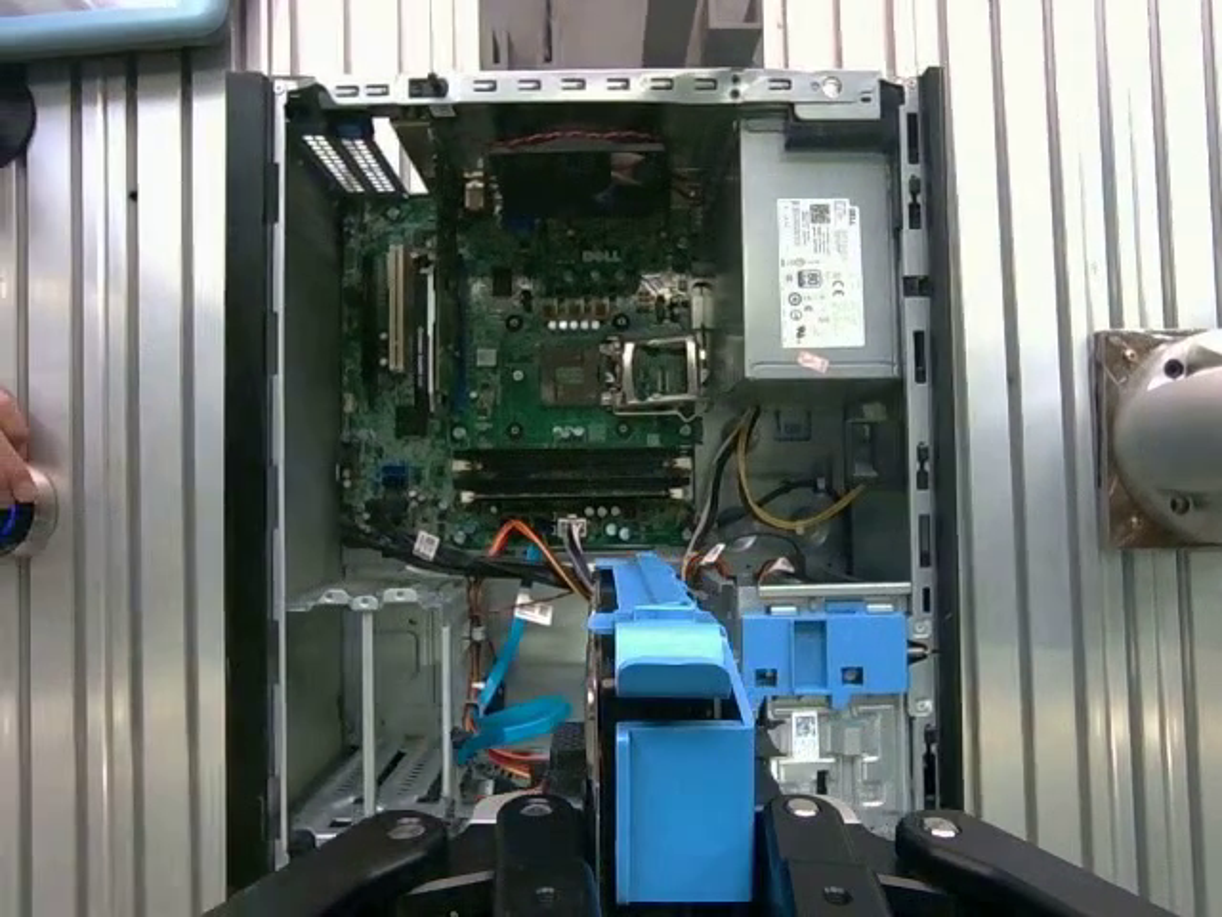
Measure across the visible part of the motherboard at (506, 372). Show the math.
Physical size ≈ 24.6 cm
Endpoints: (345, 370), (702, 375)
Size in pixels = √((702 - 345)² + (375 - 370)²) = 357 px
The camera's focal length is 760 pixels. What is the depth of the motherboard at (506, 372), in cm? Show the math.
Distance = focal length · physical size / size in pixels = 760 · 24.6 / 357 = 52.4 cm
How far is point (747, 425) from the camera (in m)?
0.51
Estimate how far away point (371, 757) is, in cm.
38.2
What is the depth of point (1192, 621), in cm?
54.6
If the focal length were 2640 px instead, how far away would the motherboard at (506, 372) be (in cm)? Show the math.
Distance = focal length · physical size / size in pixels = 2640 · 24.6 / 357 = 181.9 cm
